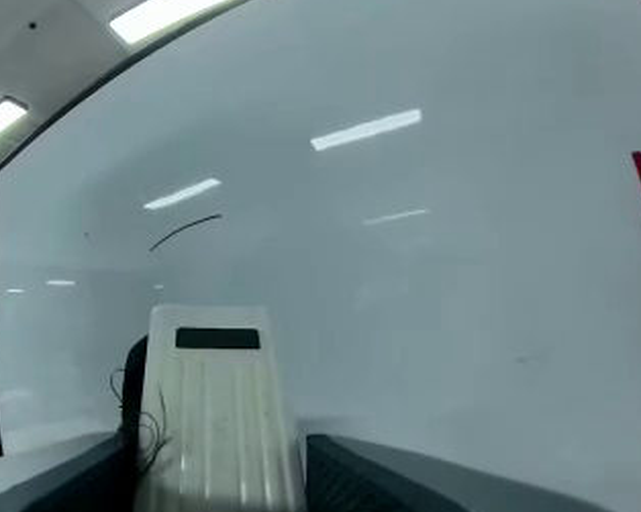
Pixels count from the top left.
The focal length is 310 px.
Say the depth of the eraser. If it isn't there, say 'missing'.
Its depth is about 7.5 centimetres.

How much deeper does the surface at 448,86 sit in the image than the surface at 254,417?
Roughly 18.7 centimetres.

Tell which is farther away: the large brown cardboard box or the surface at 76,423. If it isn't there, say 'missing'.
missing

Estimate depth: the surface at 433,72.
27.7 centimetres.

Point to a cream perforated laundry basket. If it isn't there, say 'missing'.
missing

